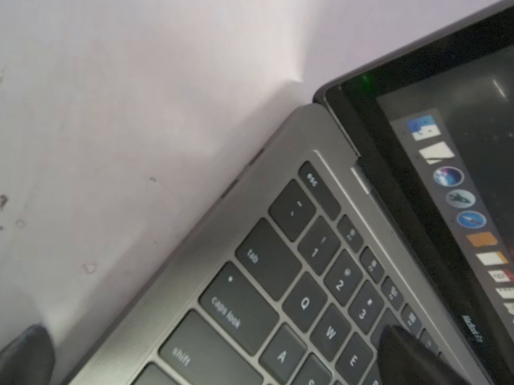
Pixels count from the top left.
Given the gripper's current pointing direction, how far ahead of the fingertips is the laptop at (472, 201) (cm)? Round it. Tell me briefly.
About 4 cm, forward only.

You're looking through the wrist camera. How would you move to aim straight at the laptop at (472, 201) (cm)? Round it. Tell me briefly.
10 cm right and 2 cm up, then it's aligned.

